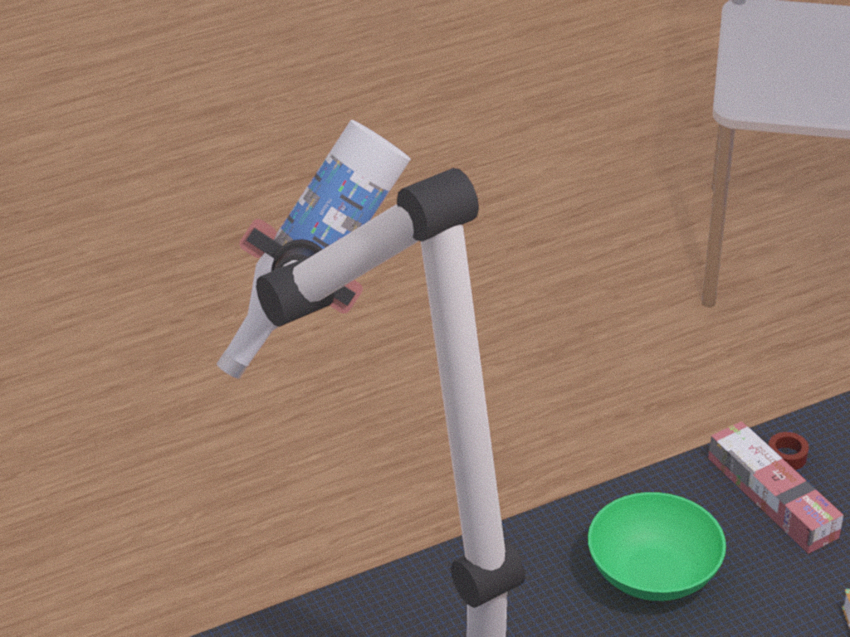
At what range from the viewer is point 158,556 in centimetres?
369.0

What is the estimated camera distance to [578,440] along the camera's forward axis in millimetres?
3908

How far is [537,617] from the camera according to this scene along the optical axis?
238.8 centimetres

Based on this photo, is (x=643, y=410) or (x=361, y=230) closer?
(x=361, y=230)

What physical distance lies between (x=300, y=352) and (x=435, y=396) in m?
0.288

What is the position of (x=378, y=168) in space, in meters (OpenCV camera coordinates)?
(-0.049, -0.158, 2.246)

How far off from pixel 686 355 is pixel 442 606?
5.814 feet

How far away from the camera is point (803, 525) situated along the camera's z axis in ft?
8.028

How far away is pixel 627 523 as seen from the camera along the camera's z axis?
2.470 metres

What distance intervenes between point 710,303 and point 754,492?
5.566 ft

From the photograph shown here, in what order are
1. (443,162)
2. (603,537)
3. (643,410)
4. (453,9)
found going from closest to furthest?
1. (603,537)
2. (643,410)
3. (443,162)
4. (453,9)

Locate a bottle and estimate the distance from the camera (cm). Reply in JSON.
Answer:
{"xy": [324, 219], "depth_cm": 225.2}

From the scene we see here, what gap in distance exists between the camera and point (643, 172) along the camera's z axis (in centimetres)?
453.3

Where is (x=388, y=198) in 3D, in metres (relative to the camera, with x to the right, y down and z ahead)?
(-0.076, -0.251, 4.466)

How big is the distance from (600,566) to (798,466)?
1.077 ft

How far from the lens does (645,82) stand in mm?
4792

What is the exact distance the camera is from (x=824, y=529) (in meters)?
2.450

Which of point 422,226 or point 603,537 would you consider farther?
point 603,537
